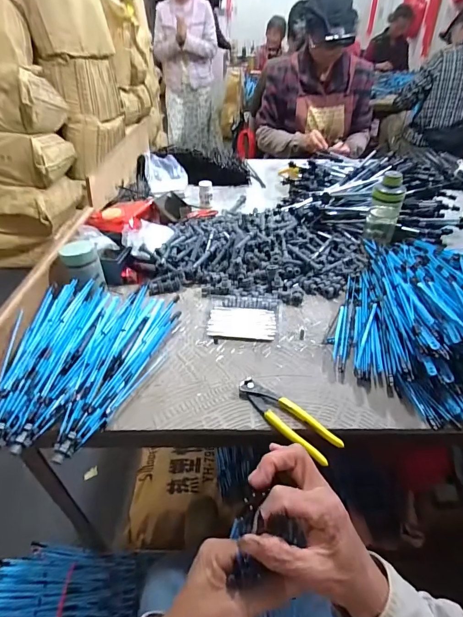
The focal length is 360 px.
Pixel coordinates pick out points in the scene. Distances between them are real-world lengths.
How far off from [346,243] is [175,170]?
1.968ft

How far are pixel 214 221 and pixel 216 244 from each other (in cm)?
10.9

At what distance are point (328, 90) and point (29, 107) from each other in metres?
1.299

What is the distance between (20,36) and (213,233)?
1667 millimetres

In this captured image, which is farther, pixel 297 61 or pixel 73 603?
pixel 297 61

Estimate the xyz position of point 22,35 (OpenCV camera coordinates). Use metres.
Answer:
(-0.964, -1.258, 1.745)

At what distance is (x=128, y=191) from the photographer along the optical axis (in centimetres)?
100.1

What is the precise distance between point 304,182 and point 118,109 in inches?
74.73

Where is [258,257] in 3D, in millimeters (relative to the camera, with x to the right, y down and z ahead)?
(58, -109, 786)

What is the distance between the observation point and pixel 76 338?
0.587m

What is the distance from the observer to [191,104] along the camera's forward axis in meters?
2.462

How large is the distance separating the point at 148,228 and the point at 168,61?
78.40 inches

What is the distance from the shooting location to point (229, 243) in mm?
787

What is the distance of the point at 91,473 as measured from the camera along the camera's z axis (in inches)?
48.04

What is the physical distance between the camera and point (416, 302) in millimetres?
554

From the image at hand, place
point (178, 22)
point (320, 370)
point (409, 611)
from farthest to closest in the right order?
1. point (178, 22)
2. point (320, 370)
3. point (409, 611)

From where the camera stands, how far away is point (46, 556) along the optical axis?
29.68 inches

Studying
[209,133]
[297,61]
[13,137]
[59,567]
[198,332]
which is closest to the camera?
[198,332]

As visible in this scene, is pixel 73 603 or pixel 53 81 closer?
pixel 73 603

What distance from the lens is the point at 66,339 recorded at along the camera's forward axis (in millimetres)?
576

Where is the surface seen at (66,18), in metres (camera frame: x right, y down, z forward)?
(-0.794, -1.399, 1.818)

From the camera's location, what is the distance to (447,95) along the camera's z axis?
5.519ft
